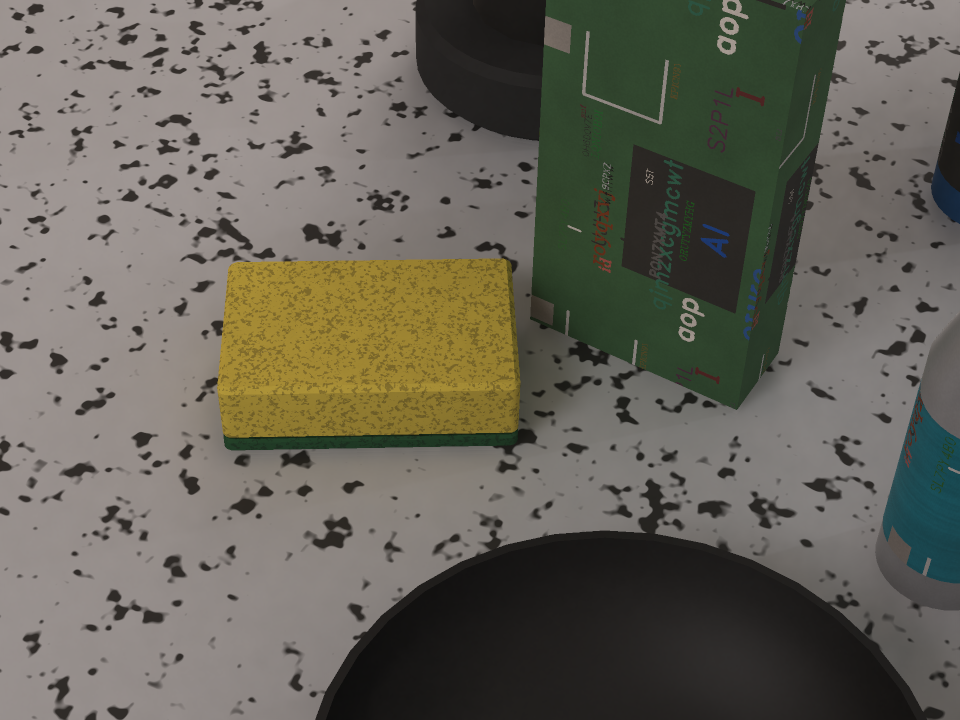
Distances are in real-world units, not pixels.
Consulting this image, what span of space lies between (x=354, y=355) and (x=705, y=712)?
0.591ft

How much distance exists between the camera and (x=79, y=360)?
2.213 feet

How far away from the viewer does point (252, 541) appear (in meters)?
0.613

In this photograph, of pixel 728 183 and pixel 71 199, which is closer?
pixel 728 183

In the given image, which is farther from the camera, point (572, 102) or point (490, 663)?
point (572, 102)

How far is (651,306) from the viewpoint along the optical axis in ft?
2.137

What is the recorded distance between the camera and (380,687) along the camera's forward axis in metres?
0.534

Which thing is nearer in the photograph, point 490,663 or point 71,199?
point 490,663

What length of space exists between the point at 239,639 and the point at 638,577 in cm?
13.4

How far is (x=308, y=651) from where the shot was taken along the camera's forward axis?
0.581m

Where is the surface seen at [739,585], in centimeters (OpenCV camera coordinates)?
(8.2, 7.2, 55.6)

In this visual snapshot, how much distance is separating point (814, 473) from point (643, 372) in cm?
7.8

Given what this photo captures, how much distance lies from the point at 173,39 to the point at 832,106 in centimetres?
30.8

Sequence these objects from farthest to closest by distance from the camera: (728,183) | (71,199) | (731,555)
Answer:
(71,199) > (728,183) > (731,555)

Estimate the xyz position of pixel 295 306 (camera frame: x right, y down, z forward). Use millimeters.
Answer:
(-68, -20, 651)

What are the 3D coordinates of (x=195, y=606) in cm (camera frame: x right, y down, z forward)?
(-9.6, 8.3, 59.3)

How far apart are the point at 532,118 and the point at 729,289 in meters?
0.173

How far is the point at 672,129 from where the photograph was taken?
593mm

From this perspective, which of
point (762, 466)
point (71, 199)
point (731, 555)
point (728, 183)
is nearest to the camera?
point (731, 555)

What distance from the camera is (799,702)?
1.792ft

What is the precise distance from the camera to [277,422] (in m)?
0.632

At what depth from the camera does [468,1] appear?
79.0 centimetres

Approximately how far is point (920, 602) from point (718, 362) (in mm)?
115
